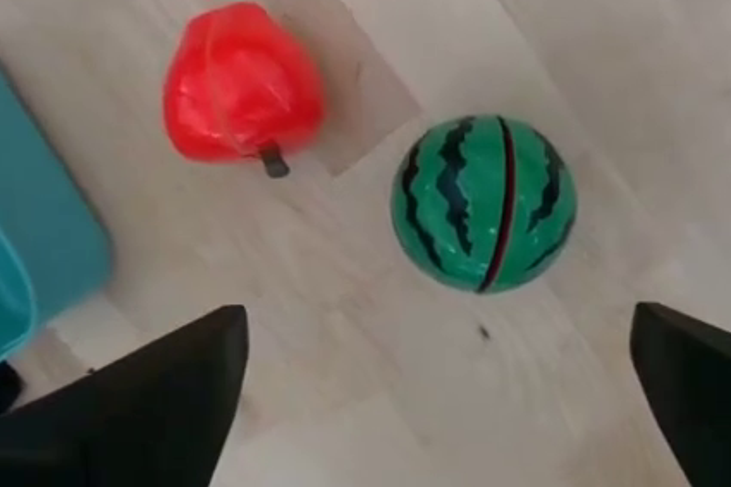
<question>how much to move the arm left or right and up or down so it lines up with the striped green ball seen at (x=482, y=202)</question>
<answer>Just 1.9cm right and 0.5cm up.</answer>
<question>Please say distance from gripper finger tip until the red fruit seen at (x=241, y=81).</question>
<answer>approx 11.7cm</answer>
<question>In gripper-forward terms, how far away is the striped green ball seen at (x=482, y=202) from the tips?</question>
<answer>I'd say 6.3cm.</answer>
